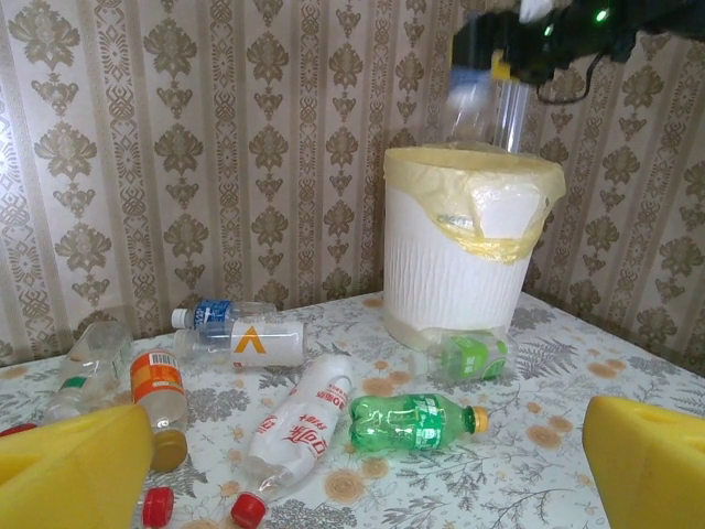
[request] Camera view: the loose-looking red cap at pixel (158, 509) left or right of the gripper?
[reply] left
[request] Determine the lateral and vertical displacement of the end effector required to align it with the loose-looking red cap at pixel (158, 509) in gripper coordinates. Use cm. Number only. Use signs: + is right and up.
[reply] [-17.6, -28.2]
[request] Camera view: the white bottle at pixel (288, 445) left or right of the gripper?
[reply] left
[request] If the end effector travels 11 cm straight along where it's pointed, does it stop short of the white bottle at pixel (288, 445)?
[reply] yes
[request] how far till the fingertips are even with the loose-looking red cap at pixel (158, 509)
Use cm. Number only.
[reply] 17.1
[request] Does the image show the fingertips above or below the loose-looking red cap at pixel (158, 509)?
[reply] above
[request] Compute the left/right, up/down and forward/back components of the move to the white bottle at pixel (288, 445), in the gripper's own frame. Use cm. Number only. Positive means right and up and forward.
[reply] [-7.4, -29.4, 25.1]
